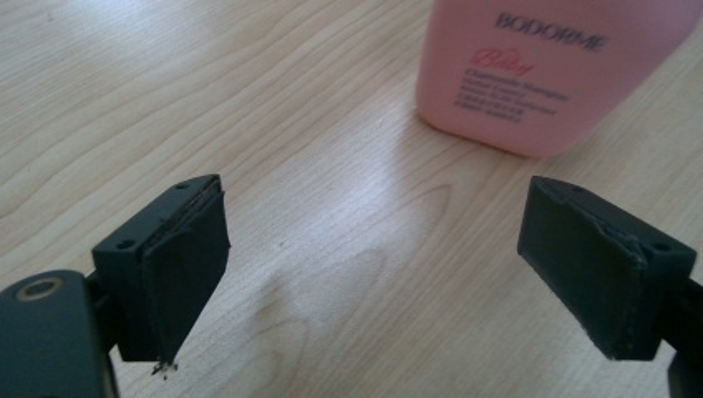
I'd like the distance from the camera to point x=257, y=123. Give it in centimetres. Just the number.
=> 16.0
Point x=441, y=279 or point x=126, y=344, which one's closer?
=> point x=126, y=344
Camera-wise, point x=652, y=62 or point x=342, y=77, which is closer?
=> point x=652, y=62
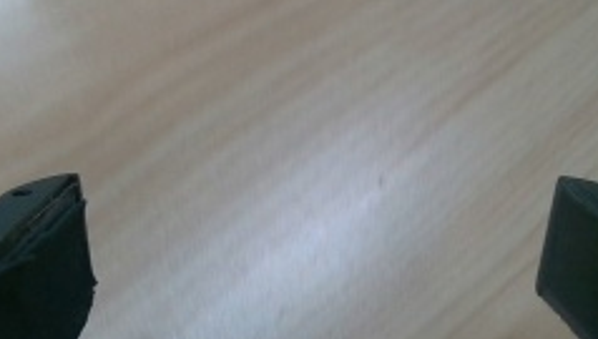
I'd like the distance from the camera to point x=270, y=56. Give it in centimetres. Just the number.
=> 18.4
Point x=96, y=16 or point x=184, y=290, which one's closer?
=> point x=184, y=290
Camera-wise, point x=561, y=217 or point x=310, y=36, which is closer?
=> point x=561, y=217
